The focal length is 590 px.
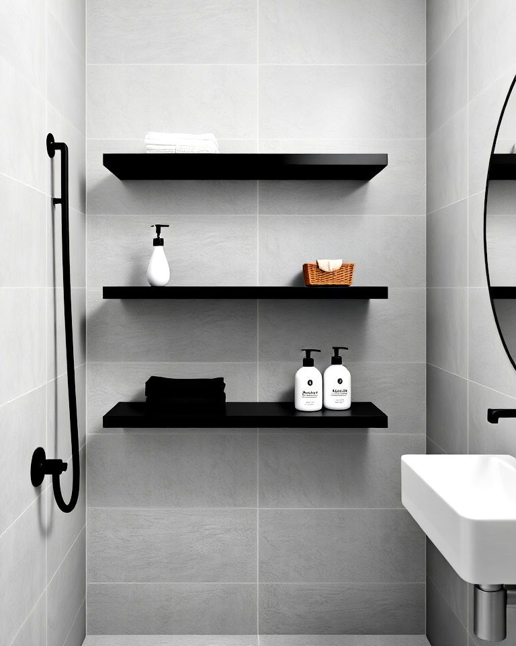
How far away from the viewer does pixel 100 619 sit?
2053 mm

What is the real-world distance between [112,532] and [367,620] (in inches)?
37.3

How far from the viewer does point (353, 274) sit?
205 cm

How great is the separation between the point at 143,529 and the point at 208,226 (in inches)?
42.4

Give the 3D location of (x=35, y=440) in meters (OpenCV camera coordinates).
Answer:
(-0.57, 0.30, 1.51)

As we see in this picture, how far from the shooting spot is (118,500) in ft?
6.73

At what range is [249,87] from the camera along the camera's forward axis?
6.68ft

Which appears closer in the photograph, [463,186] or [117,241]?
[463,186]

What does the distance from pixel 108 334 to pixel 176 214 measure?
479 mm

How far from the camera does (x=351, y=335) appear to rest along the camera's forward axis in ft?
6.79

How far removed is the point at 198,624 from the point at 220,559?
0.24 meters

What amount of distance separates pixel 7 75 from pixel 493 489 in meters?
1.46

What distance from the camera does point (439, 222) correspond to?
1.94 metres

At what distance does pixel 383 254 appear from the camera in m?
2.06

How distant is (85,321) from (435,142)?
134 centimetres

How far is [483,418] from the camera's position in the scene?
5.25 ft

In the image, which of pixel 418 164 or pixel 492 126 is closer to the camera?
pixel 492 126

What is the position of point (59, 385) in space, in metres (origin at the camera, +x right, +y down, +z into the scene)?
(-0.58, 0.18, 1.73)

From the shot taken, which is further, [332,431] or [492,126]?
[332,431]

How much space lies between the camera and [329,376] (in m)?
1.94

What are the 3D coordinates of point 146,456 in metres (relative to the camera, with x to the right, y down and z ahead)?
(-0.39, 0.47, 2.06)
